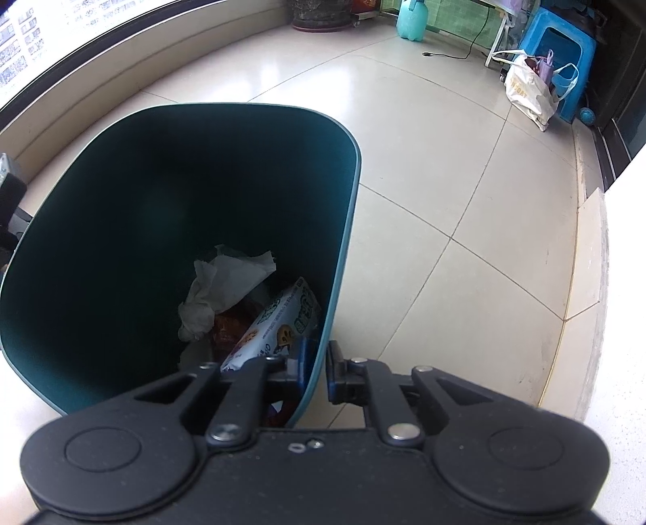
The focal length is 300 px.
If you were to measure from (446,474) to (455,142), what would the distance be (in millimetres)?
760

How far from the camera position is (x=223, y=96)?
0.706 meters

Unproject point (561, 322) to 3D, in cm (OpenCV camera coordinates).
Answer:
(45.2, 9.3, 43.2)

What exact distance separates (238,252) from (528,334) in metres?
0.478

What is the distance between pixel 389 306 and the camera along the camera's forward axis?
0.444 metres

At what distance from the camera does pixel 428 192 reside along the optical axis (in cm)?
55.4

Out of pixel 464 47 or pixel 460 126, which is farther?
pixel 464 47

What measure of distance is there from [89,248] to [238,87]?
761 millimetres

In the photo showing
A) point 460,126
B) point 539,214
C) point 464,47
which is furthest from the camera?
point 464,47

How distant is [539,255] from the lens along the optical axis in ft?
1.633

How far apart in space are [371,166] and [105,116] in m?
0.885

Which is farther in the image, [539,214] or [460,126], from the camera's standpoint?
[460,126]

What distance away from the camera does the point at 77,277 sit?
171 millimetres

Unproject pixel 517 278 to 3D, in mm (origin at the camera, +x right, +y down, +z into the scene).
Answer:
(359, 9, 473)

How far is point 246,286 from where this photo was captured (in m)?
0.317

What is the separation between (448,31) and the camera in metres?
1.056

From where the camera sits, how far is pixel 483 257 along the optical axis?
0.490 m

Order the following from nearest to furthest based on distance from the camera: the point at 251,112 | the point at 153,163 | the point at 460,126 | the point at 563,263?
the point at 251,112 → the point at 153,163 → the point at 563,263 → the point at 460,126

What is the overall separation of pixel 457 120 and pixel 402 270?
0.524m

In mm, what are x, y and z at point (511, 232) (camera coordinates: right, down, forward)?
(382, -82, 521)

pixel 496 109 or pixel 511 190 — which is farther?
pixel 496 109

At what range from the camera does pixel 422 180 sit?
1.863 feet

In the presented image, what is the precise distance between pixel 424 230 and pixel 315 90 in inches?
20.26
